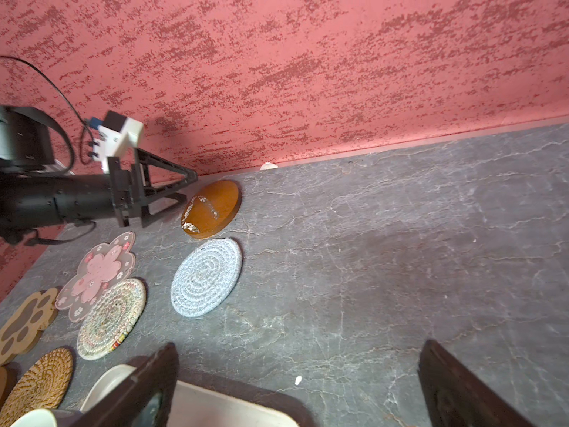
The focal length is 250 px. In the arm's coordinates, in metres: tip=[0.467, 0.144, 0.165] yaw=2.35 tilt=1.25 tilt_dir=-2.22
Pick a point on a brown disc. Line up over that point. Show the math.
Brown disc: at (212, 207)
Going straight down, the gripper lands at: (364, 412)
Offset right in the image ≈ -0.194 m
Offset up in the image ≈ 0.265 m
Image right, in the arm's axes = (cos(yaw), sin(yaw)) = (cos(2.35), sin(2.35)) = (-0.703, 0.711)
Image up, in the arm's axes = (-sin(yaw), cos(yaw)) = (-0.711, -0.703)
Move = offset right · image right + offset up · image up = -0.194 · (-0.703, 0.711) + 0.265 · (-0.711, -0.703) = (-0.052, -0.324) m
New position = tip + move = (0.467, 0.144) + (-0.052, -0.324) = (0.415, -0.180) m
Distance to move = √((-0.052)² + (-0.324)²) = 0.328 m
Already lined up (within 0.02 m)? 0.328 ≥ 0.02, so no
